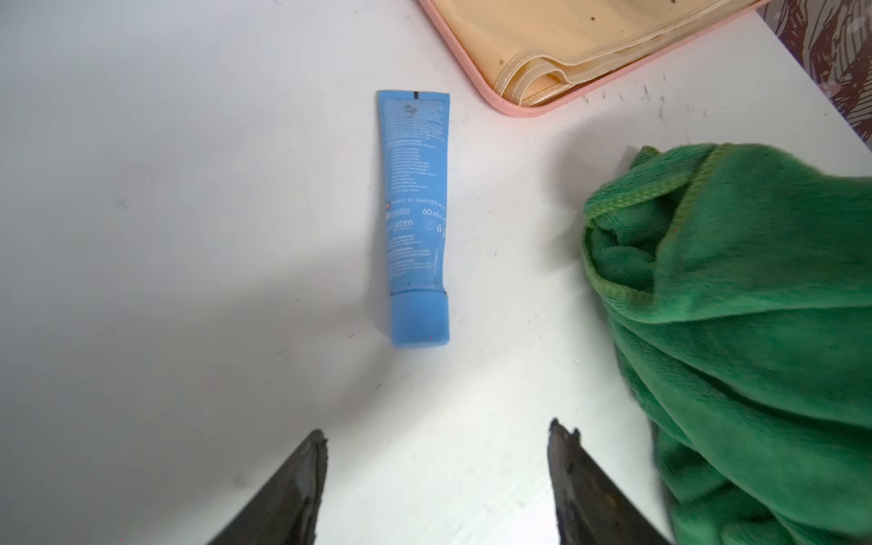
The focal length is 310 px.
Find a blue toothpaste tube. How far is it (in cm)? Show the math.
Position in the image: (415, 212)
Edge pixels: (386, 219), (445, 219)
Span in the image = 445 - 386 = 59 px
Physical span ~ 3.1 cm
Distance = focal length * physical span / span in the image = 310 * 3.1 / 59 = 16.3 cm
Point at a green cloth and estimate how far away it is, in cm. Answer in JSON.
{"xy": [730, 307], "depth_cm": 11.5}
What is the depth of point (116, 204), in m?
0.15
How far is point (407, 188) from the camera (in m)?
0.16
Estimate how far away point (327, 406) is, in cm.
14.7
